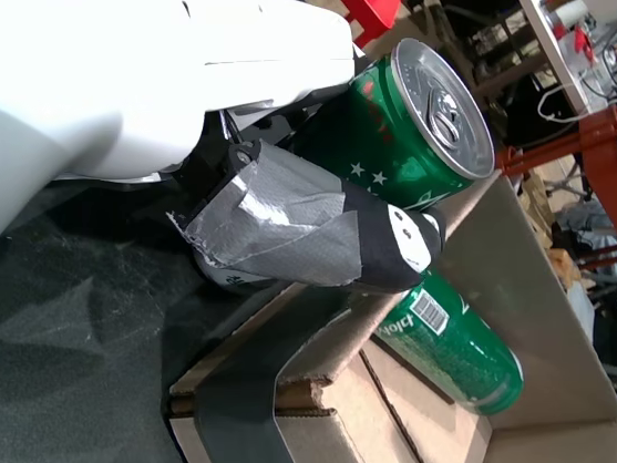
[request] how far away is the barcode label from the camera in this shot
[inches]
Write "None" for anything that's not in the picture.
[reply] 9.3 inches
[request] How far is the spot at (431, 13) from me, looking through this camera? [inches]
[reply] 102.7 inches
